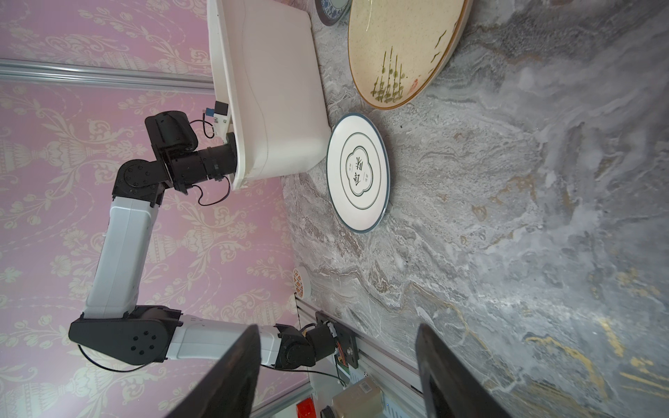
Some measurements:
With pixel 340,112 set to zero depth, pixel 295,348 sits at 7.0 centimetres.
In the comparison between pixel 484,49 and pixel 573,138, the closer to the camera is pixel 573,138.
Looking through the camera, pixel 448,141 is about 24.9 centimetres away.
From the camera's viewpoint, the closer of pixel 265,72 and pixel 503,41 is pixel 503,41.
